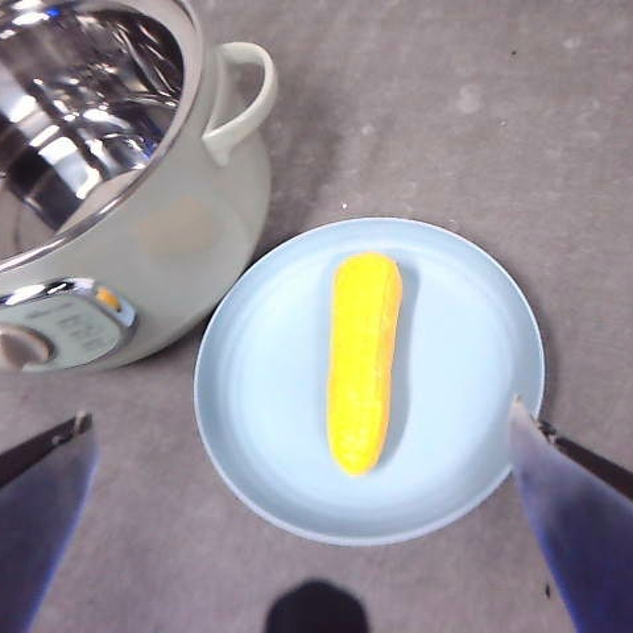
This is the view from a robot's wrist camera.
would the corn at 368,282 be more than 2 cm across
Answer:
yes
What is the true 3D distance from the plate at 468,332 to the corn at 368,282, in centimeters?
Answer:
I'd say 6.8 cm.
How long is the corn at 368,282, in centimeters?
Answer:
It's 12.8 cm long.
